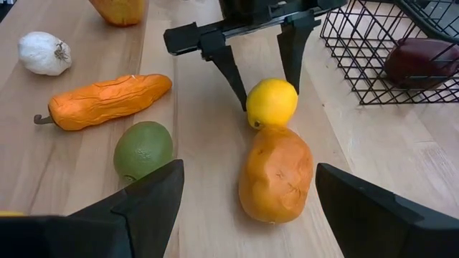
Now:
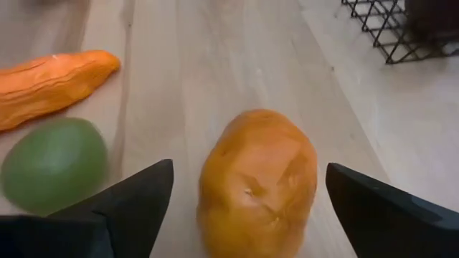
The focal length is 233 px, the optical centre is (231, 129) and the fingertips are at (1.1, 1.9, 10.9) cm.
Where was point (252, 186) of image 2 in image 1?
[280, 171]
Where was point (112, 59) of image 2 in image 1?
[169, 82]
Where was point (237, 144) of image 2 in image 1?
[269, 147]
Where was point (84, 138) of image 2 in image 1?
[164, 136]
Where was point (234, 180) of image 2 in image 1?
[268, 168]
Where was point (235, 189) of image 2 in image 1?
[270, 173]
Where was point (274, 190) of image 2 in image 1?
[292, 174]
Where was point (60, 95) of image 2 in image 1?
[134, 104]
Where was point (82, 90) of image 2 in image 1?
[148, 102]
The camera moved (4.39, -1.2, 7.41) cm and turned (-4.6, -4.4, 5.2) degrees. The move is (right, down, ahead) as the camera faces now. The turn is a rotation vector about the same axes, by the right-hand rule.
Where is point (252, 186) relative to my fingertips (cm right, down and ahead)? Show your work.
Match in image 1: (280, 171)
Lens distortion: small
Corrected for the turn = (280, 171) rotated by (4.6, 4.4, -5.2) degrees = (301, 147)
Parallax in x = 301 − 252 = 49 px
Pixels from centre = 301 − 231 = 70 px
Depth = (focal length × move right − pixels from centre × move ahead) ÷ parallax = (233 × 4.39 − 70 × 7.41) ÷ 49 = (1022.87 − 518.7) ÷ 49 = 504.17 ÷ 49 = 10.3 cm
Right of the camera = (x − centre x) × depth ÷ focal length = (252 − 231) × 10.3 ÷ 233 = 0.9 cm
Down from the camera = (y − centre y) × depth ÷ focal length = (186 − 129) × 10.3 ÷ 233 = 2.5 cm
Offset = (right, down, depth) − fingertips = (0.9, 2.5, 10.3) − (1.1, 1.9, 10.9) = (-0.2, 0.6, -0.6) cm
Between the fingers? yes
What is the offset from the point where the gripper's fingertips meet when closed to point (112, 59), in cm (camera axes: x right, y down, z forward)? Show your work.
Match in image 1: (169, 82)
Lens distortion: small
Corrected for the turn = (169, 82) rotated by (4.6, 4.4, -5.2) degrees = (182, 68)
Parallax in x = 182 − 112 = 70 px
Pixels from centre = 182 − 231 = -49 px
Depth = (focal length × move right − pixels from centre × move ahead) ÷ parallax = (233 × 4.39 − (-49) × 7.41) ÷ 70 = (1022.87 − (-363.09)) ÷ 70 = 1385.96 ÷ 70 = 19.8 cm
Right of the camera ≈ -10.3 cm
Down from the camera ≈ -6.1 cm
Offset = (right, down, depth) − fingertips = (-10.3, -6.1, 19.8) − (1.1, 1.9, 10.9) = (-11.4, -8.0, 8.9) cm
Between the fingers? no
